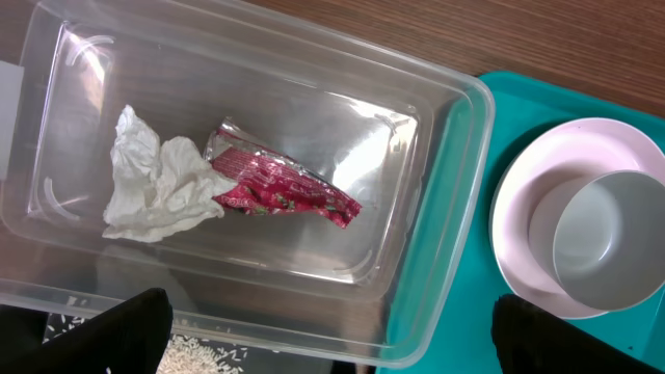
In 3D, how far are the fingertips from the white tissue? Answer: 18.9 centimeters.
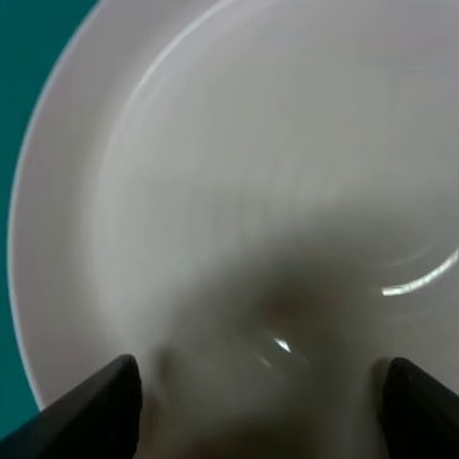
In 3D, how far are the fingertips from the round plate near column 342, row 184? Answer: 5.5 centimeters.
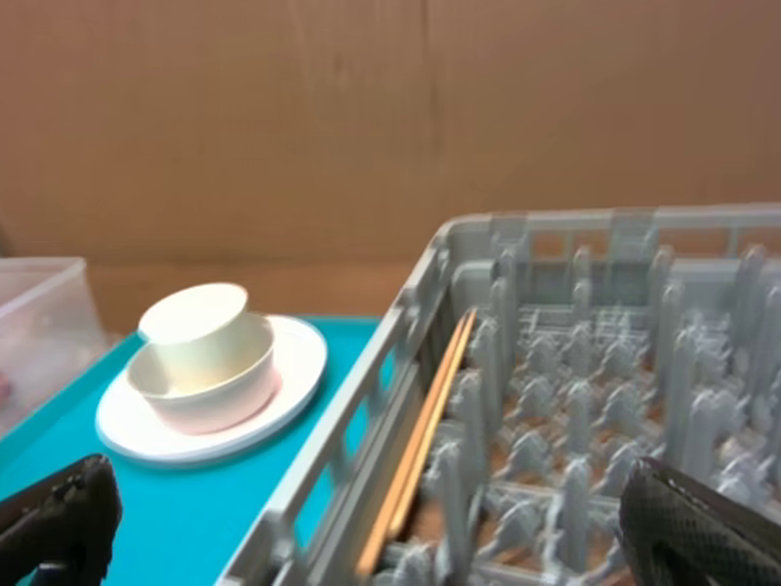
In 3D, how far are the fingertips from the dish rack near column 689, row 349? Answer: 26.0 centimeters.
